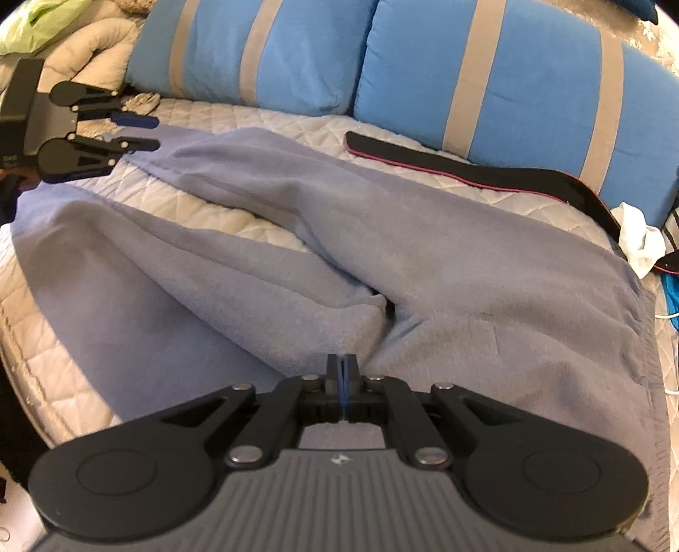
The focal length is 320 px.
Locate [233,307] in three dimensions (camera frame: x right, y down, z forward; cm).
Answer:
(-6.9, 1.2, 20.2)

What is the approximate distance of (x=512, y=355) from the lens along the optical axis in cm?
18.3

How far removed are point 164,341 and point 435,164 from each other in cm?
38.3

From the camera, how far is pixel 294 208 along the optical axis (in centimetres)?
27.4

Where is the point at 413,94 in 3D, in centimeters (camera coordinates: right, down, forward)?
(11.7, -29.4, 40.4)

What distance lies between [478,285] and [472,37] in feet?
1.279

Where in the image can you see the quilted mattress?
(255, 123)

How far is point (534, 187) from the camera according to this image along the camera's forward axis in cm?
34.8

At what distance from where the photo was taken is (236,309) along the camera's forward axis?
0.656 feet

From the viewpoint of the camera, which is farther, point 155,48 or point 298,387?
point 155,48

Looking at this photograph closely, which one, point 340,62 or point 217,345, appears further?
point 340,62

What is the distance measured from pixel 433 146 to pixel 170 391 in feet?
1.541

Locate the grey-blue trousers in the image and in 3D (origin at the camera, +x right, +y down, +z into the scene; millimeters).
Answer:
(382, 255), at (34, -25, 237)

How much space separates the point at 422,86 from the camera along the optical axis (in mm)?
391

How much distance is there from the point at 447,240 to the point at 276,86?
431mm

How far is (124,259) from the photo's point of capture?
22.8 centimetres

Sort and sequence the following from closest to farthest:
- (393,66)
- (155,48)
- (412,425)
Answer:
(412,425), (393,66), (155,48)

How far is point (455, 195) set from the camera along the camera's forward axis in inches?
13.08

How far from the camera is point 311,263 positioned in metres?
0.245
